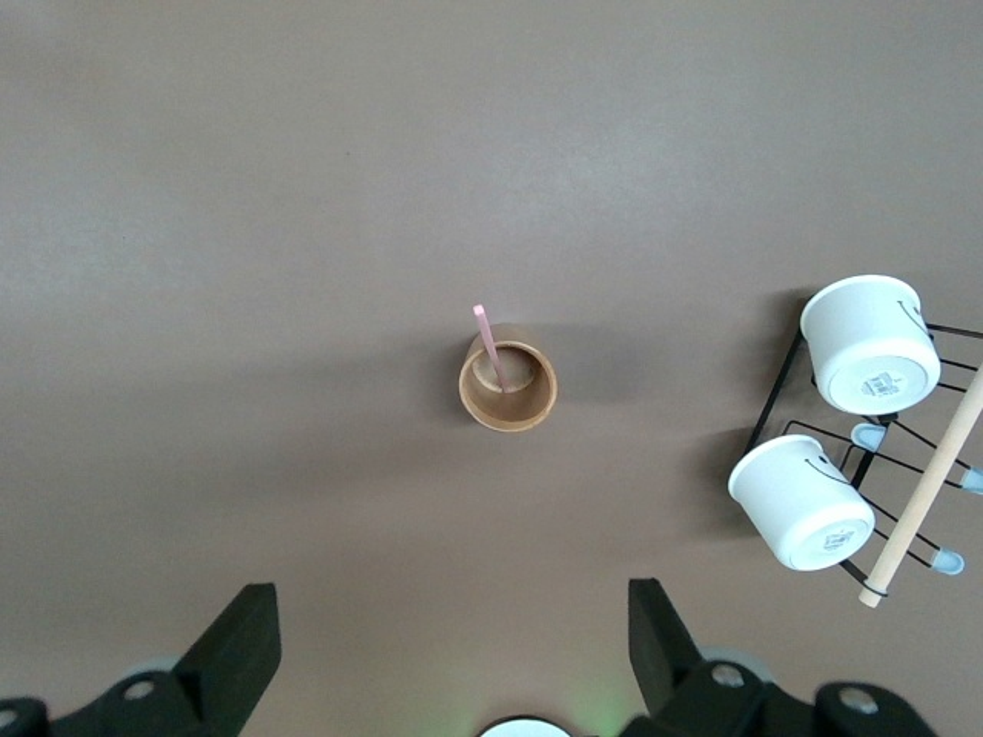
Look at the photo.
Relative to the end effector, the cylinder at pixel x=509, y=386 falls on the right.
The side-to-side move that centers the gripper on the chopstick at pixel x=489, y=341 is 0.9 cm to the right.
The distance between the lens and the cylinder at pixel x=509, y=386 is 59.9 cm.
The forward offset of the chopstick at pixel x=489, y=341 from the gripper's fingertips along the gripper's axis is 36.6 cm.
